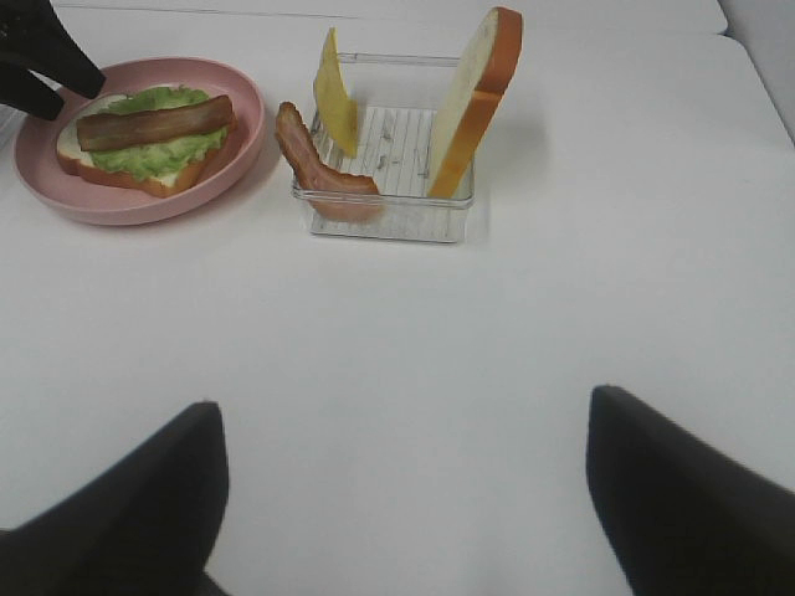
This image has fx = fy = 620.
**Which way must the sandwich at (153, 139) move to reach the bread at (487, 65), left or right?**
right

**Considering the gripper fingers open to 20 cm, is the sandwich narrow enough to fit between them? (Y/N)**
Y

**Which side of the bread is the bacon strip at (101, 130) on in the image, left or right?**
left

